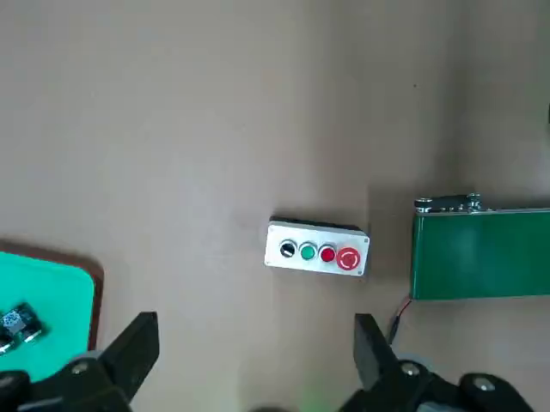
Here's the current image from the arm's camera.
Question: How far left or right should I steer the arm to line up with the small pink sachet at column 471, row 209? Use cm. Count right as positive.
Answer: small pink sachet not visible

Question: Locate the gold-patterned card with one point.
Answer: no gold-patterned card visible

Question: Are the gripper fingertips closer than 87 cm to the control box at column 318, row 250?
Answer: yes

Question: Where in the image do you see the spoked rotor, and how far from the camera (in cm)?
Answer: not found

